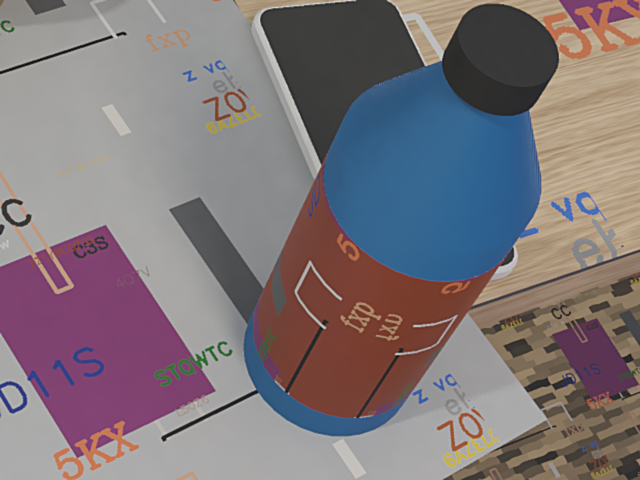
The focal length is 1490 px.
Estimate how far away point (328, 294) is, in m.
0.475
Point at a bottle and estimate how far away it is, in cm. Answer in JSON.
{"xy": [403, 227], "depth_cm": 43.5}
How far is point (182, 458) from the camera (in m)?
0.516
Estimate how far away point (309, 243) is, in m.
0.475
